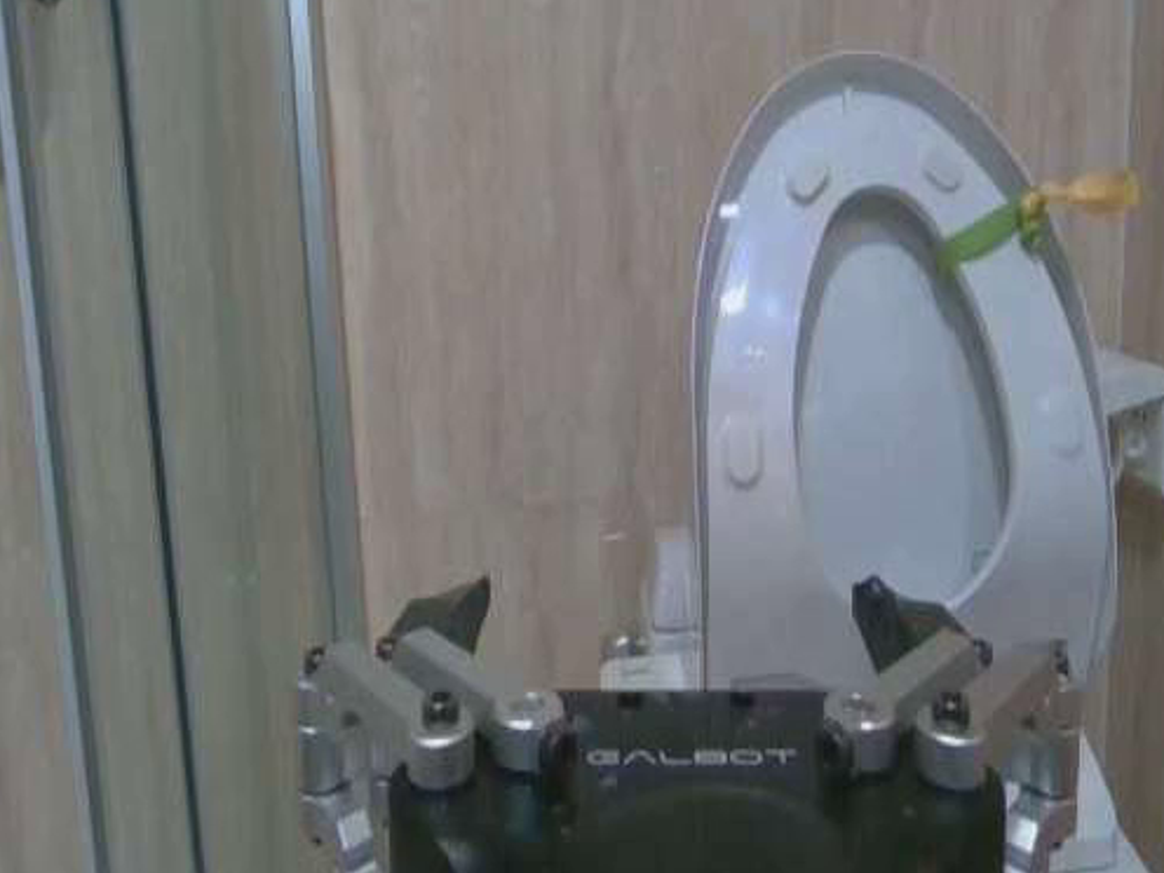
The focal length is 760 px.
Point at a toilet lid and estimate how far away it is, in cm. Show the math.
Position in the image: (899, 425)
Opposite edges: (693, 376), (1092, 357)
Apparent size = √((1092 - 693)² + (376 - 357)²) = 399 px
Actual size ≈ 37.1 cm
Distance from the camera = focal length × actual size / apparent size = 760 × 37.1 / 399 = 70.7 cm
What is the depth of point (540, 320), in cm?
99.9
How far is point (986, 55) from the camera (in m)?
1.02
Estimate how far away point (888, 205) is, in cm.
74.0
